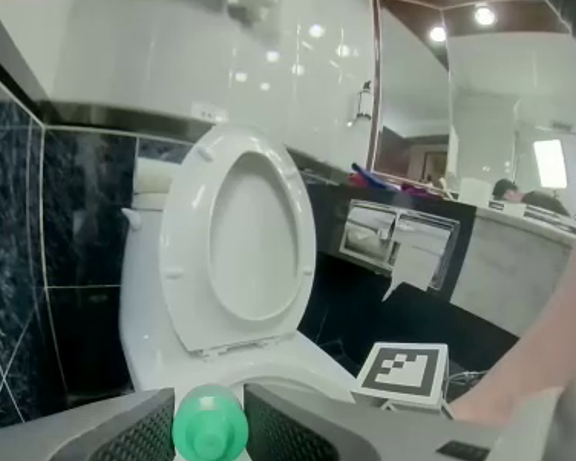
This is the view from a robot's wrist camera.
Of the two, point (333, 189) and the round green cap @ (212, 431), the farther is point (333, 189).
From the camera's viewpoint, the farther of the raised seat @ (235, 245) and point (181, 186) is the raised seat @ (235, 245).
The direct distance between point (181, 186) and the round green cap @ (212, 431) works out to 34.1 centimeters.
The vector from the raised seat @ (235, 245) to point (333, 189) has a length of 46.0 centimeters.
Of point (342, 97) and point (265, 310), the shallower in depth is point (265, 310).
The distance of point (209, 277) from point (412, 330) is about 103.0 centimeters.
